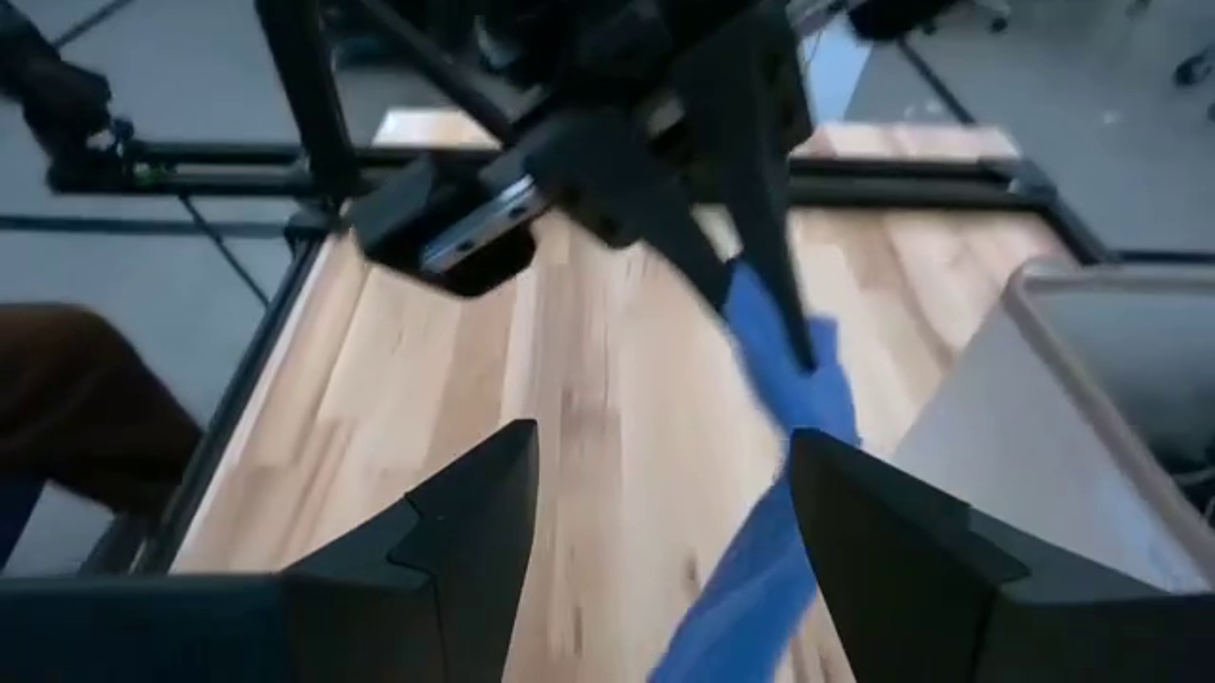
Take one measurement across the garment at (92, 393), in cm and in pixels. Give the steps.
Physical size ≈ 19.4 cm
Opposite edges: (64, 487), (113, 329)
Size in pixels = √((113 - 64)² + (487 - 329)²) = 165 px
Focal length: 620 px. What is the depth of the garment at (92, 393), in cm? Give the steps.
Depth = focal length × physical size / size in pixels = 620 × 19.4 / 165 = 72.9 cm
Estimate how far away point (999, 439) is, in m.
0.256
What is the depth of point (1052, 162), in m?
2.096
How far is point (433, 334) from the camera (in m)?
0.497
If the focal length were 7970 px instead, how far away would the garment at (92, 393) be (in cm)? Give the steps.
Depth = focal length × physical size / size in pixels = 7970 × 19.4 / 165 = 937.1 cm
